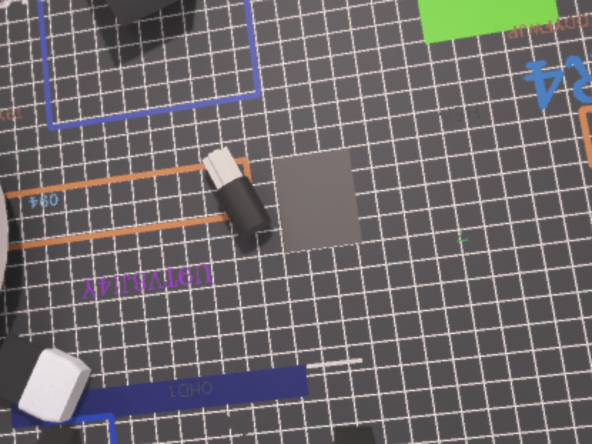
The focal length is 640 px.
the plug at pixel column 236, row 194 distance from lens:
257 mm
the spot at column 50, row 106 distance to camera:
282 mm
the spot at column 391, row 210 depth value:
268 mm
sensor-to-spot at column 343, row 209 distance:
269 mm
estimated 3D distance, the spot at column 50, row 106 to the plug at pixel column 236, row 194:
98 mm
